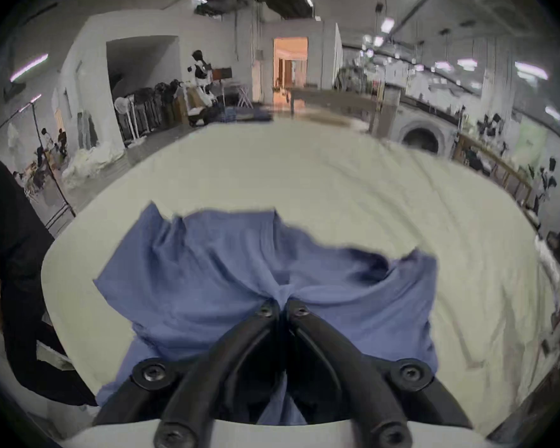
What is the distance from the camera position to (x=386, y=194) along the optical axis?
0.359 meters

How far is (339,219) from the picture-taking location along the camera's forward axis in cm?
29.8

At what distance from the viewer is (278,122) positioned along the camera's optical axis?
743mm

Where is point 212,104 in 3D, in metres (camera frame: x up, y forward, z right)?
(2.272, 2.792, -1.285)

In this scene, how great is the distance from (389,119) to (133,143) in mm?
4323

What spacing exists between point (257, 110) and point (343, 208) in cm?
75.7

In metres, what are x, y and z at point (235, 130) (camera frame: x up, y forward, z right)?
(0.366, 0.634, -0.175)

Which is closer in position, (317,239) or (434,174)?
(317,239)

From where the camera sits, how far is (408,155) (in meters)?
0.573

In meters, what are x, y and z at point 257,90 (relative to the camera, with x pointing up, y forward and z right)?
(4.331, 4.787, -0.737)

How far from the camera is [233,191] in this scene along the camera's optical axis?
1.134 feet

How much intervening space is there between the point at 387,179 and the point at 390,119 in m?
1.155

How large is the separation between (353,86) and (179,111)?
162.51 inches

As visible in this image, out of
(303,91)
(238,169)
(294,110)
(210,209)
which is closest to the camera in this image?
(210,209)

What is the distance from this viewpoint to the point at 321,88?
1.148 metres

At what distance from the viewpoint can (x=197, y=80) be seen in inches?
94.47

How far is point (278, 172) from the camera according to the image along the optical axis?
0.400 metres

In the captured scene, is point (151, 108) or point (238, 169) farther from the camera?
point (151, 108)

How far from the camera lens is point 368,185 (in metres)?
0.378

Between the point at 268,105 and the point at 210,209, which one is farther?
the point at 268,105

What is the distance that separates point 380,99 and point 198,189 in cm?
147.7

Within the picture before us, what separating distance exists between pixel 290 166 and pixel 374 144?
44.7 cm

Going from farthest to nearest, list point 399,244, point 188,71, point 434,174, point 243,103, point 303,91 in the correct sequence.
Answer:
point 243,103 → point 188,71 → point 303,91 → point 434,174 → point 399,244
